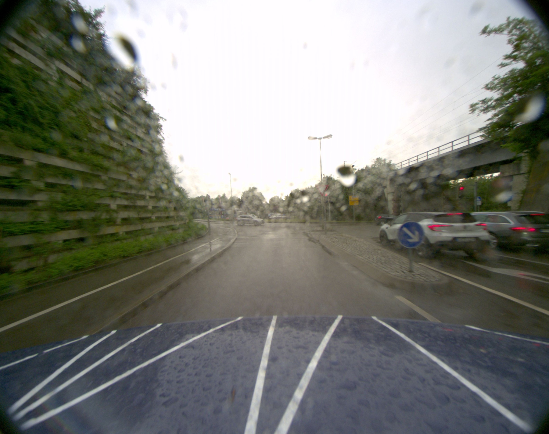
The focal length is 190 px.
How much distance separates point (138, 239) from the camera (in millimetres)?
8814

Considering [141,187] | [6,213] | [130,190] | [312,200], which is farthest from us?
[312,200]

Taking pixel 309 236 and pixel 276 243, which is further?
pixel 309 236

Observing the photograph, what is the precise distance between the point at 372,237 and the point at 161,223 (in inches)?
531

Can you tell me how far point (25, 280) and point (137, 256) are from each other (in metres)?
2.99

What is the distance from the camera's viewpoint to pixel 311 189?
50806mm

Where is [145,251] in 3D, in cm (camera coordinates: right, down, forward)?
(-541, 134, 801)

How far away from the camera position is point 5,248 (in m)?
4.43

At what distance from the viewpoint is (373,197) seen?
38.3m

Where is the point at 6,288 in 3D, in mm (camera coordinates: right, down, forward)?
(-5579, 1430, 3999)

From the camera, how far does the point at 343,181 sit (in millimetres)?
42700

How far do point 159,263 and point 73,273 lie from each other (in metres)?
2.16

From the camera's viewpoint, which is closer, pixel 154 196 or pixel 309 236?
pixel 154 196

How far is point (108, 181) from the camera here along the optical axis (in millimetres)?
8144

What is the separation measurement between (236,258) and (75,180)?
20.2ft

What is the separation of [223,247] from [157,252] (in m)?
2.87

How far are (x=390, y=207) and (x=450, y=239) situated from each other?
34.7 metres

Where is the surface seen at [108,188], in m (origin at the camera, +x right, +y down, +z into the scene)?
(-6.83, -1.23, 7.87)

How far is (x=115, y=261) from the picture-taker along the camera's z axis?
6687 mm

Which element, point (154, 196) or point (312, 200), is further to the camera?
point (312, 200)

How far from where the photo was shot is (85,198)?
671 centimetres

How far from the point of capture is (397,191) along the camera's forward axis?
34.3 metres

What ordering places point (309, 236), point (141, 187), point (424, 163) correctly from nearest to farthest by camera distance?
1. point (141, 187)
2. point (309, 236)
3. point (424, 163)
